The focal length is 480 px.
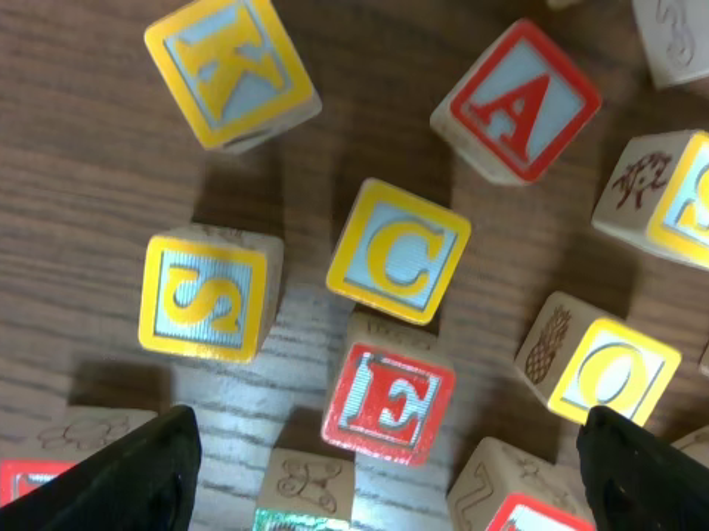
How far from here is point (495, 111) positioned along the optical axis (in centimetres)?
11.5

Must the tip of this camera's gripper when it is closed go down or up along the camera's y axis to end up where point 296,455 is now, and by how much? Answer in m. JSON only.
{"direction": "down", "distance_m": 0.030}

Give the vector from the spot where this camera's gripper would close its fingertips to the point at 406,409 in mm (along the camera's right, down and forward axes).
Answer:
(9, 5, 35)

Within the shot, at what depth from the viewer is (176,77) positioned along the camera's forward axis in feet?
0.372

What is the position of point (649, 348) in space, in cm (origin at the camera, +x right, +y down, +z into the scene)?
(8.1, 2.3, 12.6)

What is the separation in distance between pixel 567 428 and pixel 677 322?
0.171 feet

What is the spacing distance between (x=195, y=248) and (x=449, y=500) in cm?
12.0

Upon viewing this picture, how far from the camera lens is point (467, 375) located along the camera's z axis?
0.159 metres

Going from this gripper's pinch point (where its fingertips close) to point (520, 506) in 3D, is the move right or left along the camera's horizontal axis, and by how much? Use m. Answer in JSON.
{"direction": "right", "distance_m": 0.042}

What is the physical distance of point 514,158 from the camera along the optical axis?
0.117 m

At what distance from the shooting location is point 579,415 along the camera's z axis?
13.0 centimetres

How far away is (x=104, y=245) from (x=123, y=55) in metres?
0.056

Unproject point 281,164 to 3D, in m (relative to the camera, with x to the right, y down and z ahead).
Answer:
(-0.022, -0.031, 0.147)

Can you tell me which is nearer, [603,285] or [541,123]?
[541,123]

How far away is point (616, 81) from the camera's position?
0.141 m

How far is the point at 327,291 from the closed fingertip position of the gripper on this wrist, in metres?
0.065

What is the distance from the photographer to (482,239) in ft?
0.493

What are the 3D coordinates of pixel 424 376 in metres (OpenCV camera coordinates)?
(0.019, 0.030, 0.128)

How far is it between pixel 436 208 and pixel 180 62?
6.9cm

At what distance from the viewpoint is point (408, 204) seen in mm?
119

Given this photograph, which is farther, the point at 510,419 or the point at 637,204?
the point at 510,419

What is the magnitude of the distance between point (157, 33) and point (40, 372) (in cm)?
11.4

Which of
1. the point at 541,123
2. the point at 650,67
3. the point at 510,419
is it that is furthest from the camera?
the point at 510,419

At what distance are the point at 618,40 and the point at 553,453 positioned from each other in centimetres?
13.8

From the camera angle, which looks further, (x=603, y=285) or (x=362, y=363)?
(x=603, y=285)

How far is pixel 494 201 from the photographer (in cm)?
14.8

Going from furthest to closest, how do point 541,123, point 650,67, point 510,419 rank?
1. point 510,419
2. point 650,67
3. point 541,123
